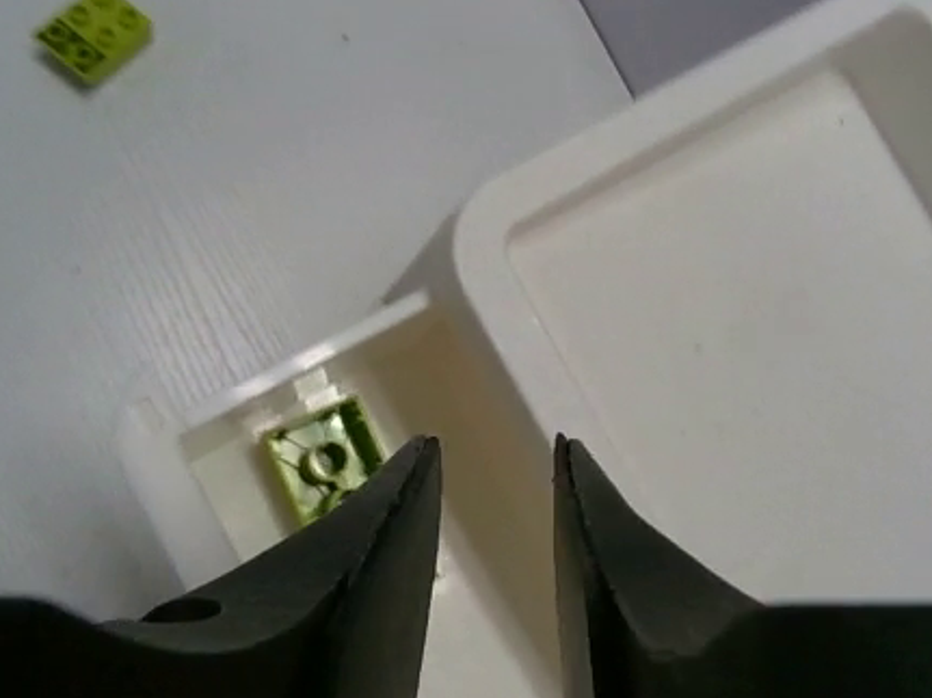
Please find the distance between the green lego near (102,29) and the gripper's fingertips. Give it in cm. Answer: 39.3
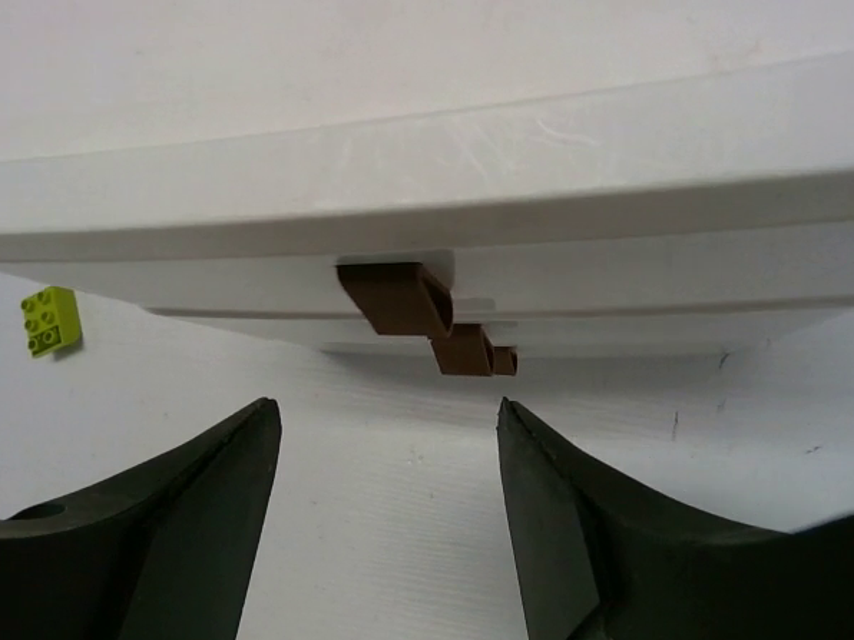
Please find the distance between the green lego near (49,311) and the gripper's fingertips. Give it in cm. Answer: 37.3
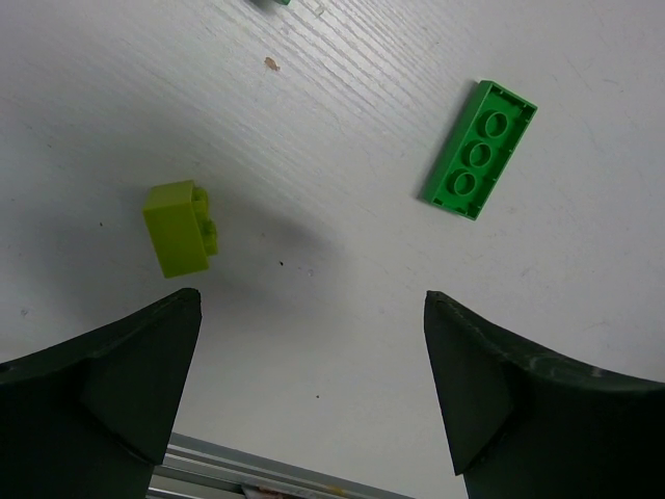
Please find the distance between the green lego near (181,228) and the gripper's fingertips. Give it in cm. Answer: 6.1
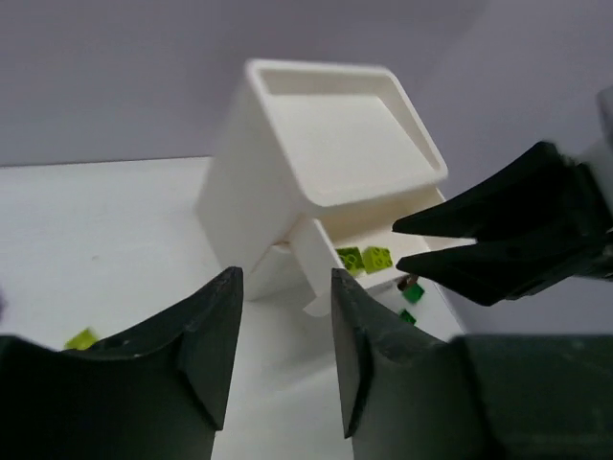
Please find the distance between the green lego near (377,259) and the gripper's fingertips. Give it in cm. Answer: 32.6
